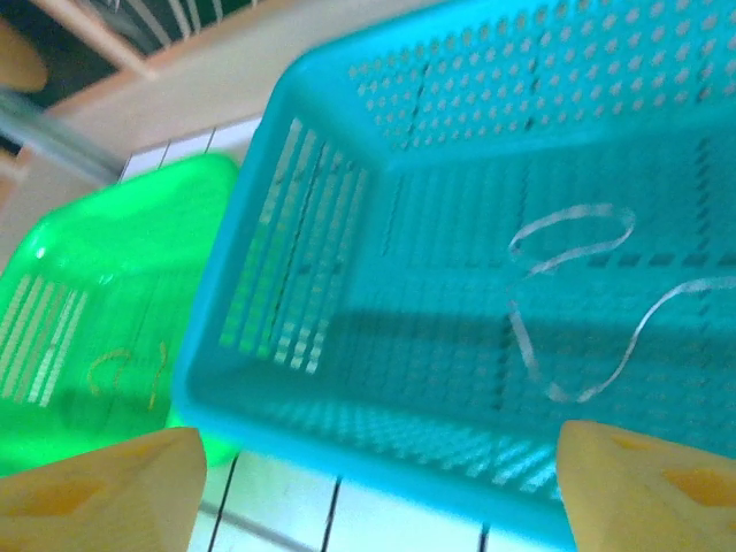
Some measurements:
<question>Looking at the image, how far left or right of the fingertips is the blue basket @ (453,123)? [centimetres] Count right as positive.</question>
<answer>5.8</answer>
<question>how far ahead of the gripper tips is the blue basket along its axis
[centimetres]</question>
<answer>27.2</answer>
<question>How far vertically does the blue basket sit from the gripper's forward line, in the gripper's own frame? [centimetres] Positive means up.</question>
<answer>2.8</answer>
